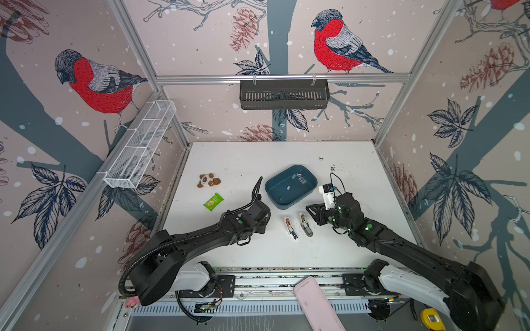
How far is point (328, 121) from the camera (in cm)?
117.5
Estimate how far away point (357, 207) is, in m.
0.614
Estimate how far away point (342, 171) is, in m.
1.096
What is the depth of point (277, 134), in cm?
124.3
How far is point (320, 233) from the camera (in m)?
0.879
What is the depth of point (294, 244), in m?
0.851
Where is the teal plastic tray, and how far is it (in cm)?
(293, 184), 104.1 cm
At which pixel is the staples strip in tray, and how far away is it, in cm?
(299, 176), 106.3 cm
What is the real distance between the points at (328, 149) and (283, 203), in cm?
47.5
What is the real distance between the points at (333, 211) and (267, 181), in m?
0.365
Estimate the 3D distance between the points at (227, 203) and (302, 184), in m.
0.389
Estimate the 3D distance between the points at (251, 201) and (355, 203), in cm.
32.9
